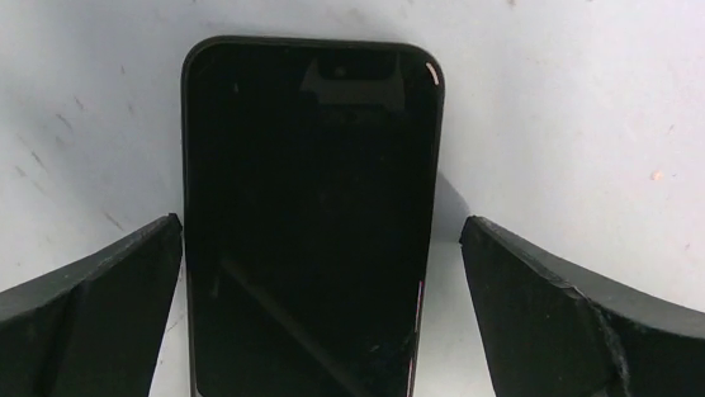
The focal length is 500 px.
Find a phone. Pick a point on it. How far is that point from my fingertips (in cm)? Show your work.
Where the fingertips would meet: pixel (321, 229), depth ≈ 14.9 cm
Phone: pixel (312, 137), depth ≈ 14.1 cm
Ahead = object depth - fingertip depth = 14.1 - 14.9 = -0.8 cm
Right of the fingertips ≈ -0.2 cm
Down from the fingertips ≈ -2.7 cm
Distance = √(ahead² + right² + down²) = √((-0.8)² + (-0.2)² + (-2.7)²) = 2.8 cm
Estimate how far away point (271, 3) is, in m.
0.14
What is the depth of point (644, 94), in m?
0.14
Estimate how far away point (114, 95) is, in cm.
14.2
